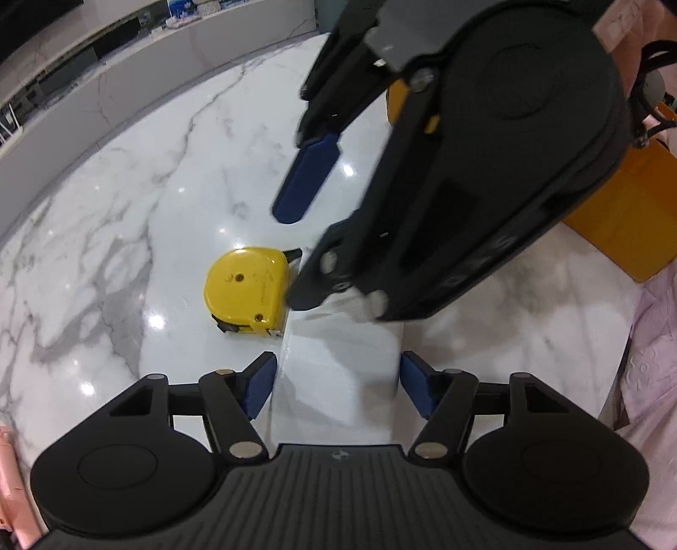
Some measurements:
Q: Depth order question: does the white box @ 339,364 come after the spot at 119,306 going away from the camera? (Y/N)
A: N
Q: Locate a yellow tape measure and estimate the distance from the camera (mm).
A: 246,290, 205 mm
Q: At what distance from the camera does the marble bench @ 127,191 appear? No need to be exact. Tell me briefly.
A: The depth is 294 mm.
